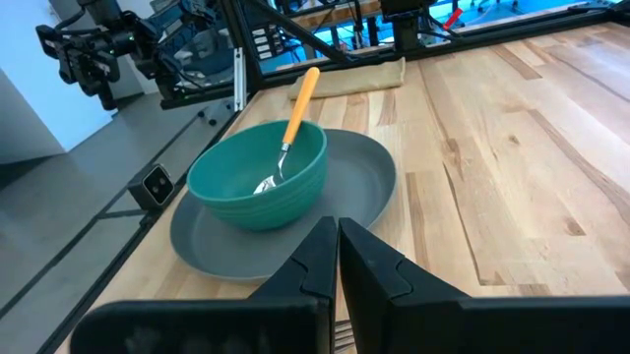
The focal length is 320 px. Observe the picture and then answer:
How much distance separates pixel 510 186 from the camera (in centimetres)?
31.2

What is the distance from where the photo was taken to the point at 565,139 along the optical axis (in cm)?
34.9

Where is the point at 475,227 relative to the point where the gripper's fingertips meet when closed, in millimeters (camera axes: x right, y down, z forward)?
(133, 26, 172)

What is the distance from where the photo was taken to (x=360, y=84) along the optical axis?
0.64 metres

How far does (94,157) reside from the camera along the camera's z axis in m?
3.46

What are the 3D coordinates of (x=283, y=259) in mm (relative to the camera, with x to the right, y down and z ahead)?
(-27, 77, 301)

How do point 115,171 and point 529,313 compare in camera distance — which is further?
point 115,171

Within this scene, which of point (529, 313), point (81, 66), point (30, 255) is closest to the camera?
point (529, 313)

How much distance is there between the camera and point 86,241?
216.1 cm

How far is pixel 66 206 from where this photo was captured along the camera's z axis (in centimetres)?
264.5

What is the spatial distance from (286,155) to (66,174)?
3.80 m

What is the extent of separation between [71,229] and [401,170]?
273.2cm

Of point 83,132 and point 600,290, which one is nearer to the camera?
point 600,290

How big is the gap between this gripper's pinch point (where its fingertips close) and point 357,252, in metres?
0.03

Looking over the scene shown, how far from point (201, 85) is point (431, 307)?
3.104ft

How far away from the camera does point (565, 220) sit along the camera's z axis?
0.26 meters

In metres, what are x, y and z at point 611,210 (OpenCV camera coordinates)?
(0.247, 0.028, 0.261)

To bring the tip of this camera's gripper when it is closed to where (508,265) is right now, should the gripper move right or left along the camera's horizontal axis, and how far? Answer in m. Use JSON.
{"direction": "right", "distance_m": 0.140}

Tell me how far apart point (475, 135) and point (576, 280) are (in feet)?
0.71

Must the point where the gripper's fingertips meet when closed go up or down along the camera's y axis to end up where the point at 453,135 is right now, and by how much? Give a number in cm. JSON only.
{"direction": "up", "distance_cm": 7.3}

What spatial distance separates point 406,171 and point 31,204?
3663 mm

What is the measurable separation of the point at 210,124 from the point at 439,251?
3.42 m

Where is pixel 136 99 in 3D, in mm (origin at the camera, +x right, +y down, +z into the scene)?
(-2879, -1267, 5189)

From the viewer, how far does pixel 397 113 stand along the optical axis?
19.66 inches

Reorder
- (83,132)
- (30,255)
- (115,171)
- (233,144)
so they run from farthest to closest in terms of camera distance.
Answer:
(83,132)
(115,171)
(30,255)
(233,144)

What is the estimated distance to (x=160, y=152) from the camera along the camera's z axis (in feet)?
10.10

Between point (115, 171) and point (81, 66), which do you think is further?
point (115, 171)
